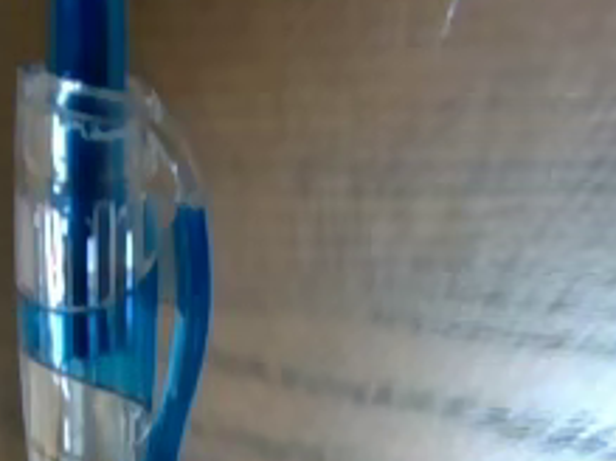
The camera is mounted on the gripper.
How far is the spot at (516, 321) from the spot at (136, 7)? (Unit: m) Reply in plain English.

The spot at (516, 321) and the spot at (136, 7) are 0.054 m apart.

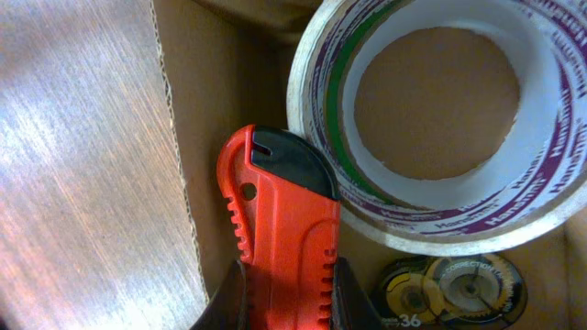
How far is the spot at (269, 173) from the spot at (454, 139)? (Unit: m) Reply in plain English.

The spot at (269, 173) and the spot at (454, 139) are 0.121 m apart.

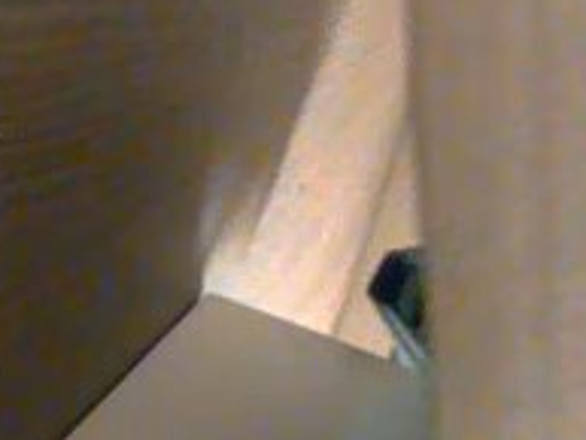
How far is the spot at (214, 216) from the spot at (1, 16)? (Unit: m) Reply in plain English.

The spot at (214, 216) and the spot at (1, 16) are 0.155 m apart.

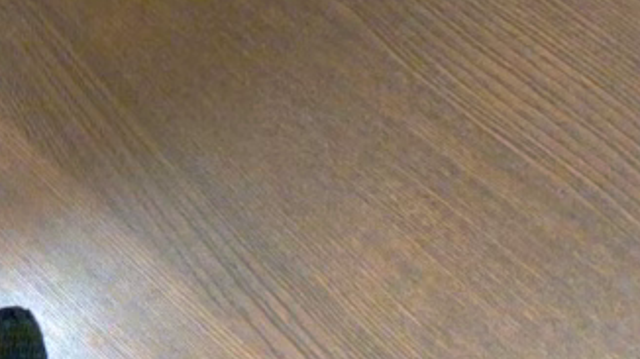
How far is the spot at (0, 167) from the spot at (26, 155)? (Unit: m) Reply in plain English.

The spot at (0, 167) and the spot at (26, 155) are 0.019 m apart.

